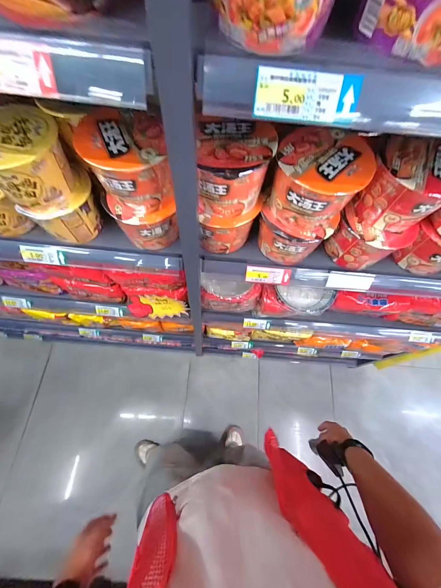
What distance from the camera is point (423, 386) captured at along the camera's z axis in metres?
1.572

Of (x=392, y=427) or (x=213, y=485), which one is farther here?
(x=392, y=427)

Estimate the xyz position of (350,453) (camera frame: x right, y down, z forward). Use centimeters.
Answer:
(26.2, 32.0, 52.0)

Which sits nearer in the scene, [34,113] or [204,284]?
[34,113]

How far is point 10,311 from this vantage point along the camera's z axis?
106.0cm

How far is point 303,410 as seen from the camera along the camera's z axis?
140.6cm

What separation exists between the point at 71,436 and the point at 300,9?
187.2 centimetres

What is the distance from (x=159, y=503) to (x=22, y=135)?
68.8cm

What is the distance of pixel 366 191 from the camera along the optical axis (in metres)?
0.443

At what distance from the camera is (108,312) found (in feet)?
2.839

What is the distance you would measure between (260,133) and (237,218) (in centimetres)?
13.0

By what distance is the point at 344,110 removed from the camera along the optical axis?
244 mm

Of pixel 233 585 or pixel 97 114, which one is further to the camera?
pixel 97 114

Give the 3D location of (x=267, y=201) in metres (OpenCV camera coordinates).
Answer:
(0.088, -0.171, 0.476)

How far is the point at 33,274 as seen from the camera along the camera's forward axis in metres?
0.748

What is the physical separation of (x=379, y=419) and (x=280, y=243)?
145.4cm

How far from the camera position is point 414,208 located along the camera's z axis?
0.399 m

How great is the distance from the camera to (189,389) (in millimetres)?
1451

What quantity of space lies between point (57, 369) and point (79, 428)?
0.362 metres

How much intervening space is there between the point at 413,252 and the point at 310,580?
54.0 centimetres

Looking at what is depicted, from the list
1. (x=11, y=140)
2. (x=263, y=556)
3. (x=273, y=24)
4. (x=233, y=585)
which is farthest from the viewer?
(x=11, y=140)

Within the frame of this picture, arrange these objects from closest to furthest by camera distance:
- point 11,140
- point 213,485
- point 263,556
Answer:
1. point 263,556
2. point 11,140
3. point 213,485

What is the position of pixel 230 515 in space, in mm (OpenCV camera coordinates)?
(14, 323, 376)
